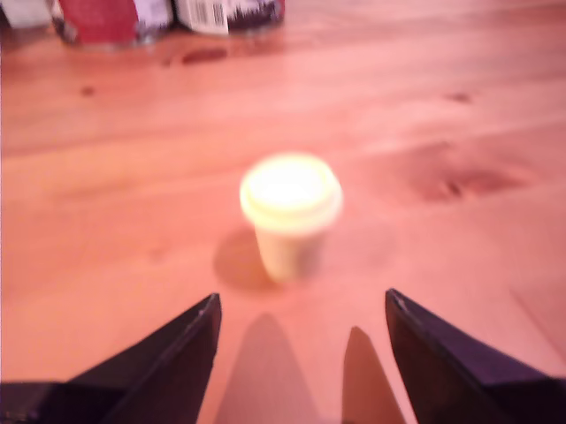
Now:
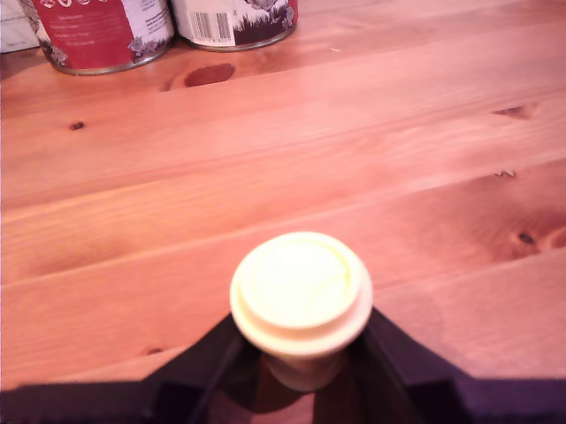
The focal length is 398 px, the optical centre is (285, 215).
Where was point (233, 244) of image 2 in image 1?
[223, 184]
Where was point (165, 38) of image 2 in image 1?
[166, 22]
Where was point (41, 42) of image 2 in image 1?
[53, 19]
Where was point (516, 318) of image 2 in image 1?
[437, 239]
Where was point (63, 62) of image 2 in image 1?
[74, 37]
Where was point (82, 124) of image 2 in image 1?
[92, 91]
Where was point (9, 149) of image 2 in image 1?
[26, 107]
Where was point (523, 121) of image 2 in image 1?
[465, 104]
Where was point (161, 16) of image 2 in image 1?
[163, 3]
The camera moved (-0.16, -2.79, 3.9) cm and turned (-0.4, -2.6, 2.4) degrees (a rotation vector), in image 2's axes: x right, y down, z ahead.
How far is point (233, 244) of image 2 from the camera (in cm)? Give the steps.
Same point in image 1: (223, 184)
Lens distortion: small
Without the rotation = (223, 184) rotated by (0.4, 2.6, -2.4) degrees = (240, 184)
Disparity in y = 184 - 244 = -60 px
Pixels from centre = 184 - 215 = -31 px
Depth = (focal length · move down - pixels from centre · move ahead) / disparity = (398 · (-2.79) - (-31) · 3.9) / (-60) = (-1110.42 - (-120.9)) / (-60) = -989.52 / (-60) = 16.5 cm
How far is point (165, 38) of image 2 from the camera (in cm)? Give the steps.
Same point in image 1: (166, 22)
Lens distortion: small
Without the rotation = (166, 22) rotated by (0.4, 2.6, -2.4) degrees = (177, 26)
Disparity in x = 177 - 165 = 12 px
Pixels from centre = 177 - 285 = -108 px
Depth = (focal length · move right - pixels from centre · move ahead) / disparity = (398 · (-0.16) - (-108) · 3.9) / 12 = (-63.68 - (-421.2)) / 12 = 357.52 / 12 = 29.8 cm
